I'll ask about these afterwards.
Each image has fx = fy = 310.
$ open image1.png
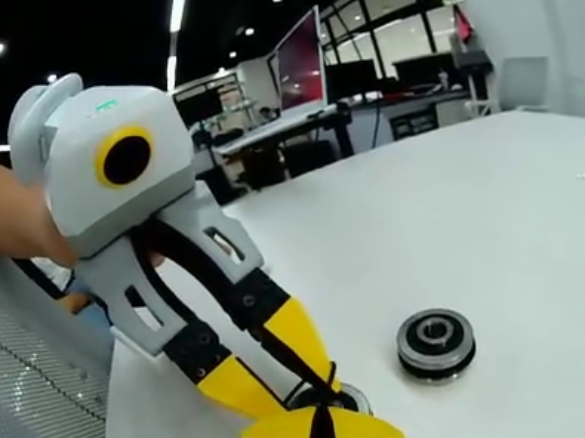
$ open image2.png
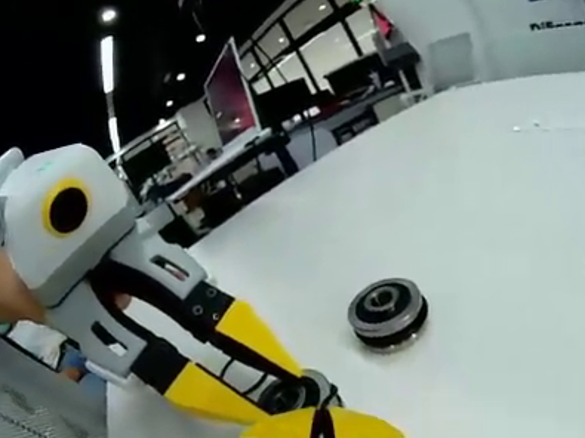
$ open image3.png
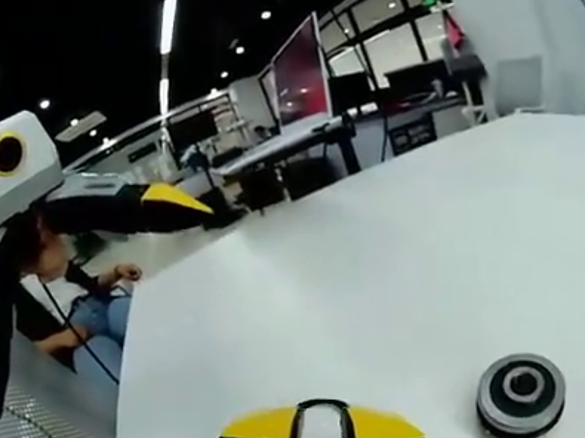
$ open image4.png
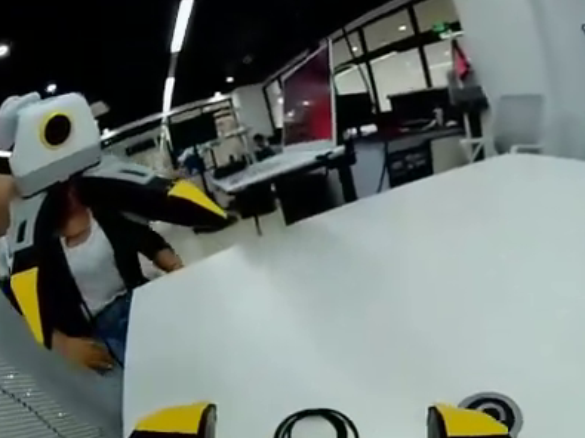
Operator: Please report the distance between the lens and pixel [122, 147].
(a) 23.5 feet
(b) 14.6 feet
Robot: b
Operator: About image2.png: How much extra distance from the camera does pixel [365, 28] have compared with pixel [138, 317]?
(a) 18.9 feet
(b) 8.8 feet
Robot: b
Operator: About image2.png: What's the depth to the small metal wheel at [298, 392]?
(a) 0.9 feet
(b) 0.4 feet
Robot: b
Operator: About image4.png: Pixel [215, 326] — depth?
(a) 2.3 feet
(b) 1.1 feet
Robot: b
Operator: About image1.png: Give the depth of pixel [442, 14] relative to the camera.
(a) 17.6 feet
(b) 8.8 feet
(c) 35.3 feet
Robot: b
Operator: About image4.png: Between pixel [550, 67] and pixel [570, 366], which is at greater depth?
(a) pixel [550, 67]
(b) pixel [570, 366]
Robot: a
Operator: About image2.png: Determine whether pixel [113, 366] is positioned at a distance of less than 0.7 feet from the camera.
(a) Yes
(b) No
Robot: a
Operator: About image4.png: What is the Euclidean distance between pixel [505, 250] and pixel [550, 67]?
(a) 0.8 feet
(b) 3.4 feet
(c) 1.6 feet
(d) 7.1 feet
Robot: d
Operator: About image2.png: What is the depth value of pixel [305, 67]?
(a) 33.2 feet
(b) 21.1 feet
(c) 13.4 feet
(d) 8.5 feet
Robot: c
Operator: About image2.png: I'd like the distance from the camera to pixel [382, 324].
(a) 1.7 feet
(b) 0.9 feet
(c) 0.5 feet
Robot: c
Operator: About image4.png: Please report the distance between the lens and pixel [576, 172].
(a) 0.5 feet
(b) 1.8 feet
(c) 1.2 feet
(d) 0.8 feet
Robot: b
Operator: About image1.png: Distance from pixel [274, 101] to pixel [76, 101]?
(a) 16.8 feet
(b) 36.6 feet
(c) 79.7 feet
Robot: a
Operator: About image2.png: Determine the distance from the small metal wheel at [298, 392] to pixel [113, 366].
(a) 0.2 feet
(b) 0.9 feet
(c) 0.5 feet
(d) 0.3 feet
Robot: d
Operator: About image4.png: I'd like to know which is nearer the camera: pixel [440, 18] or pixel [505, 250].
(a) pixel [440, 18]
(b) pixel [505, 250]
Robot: b
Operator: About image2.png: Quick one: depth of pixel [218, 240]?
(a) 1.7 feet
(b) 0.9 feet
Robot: a
